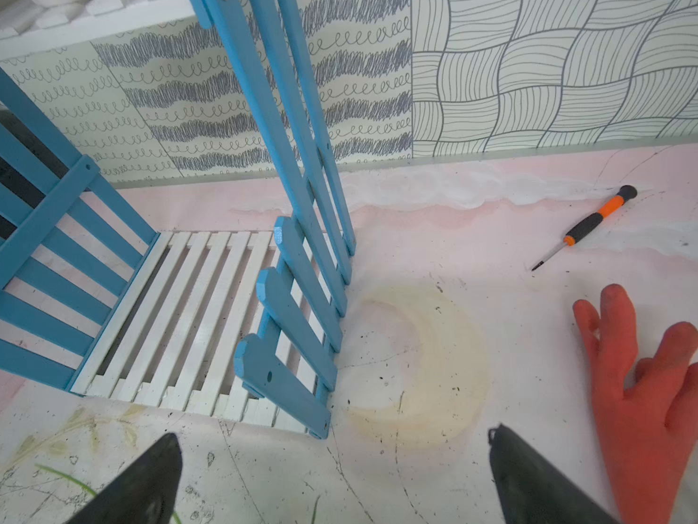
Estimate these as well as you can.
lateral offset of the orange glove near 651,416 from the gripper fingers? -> 21.8 cm right
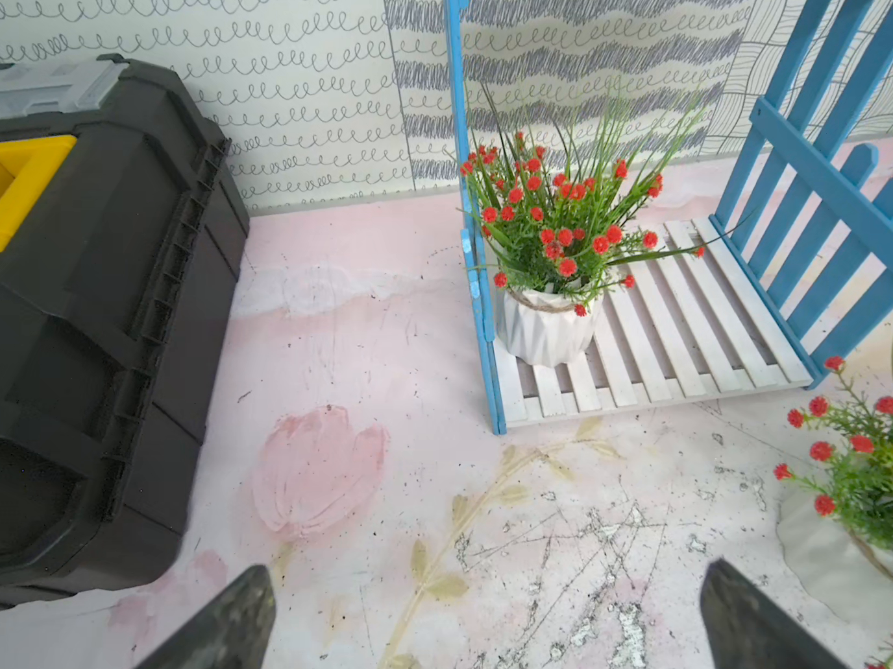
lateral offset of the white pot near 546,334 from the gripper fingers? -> 4.6 cm right
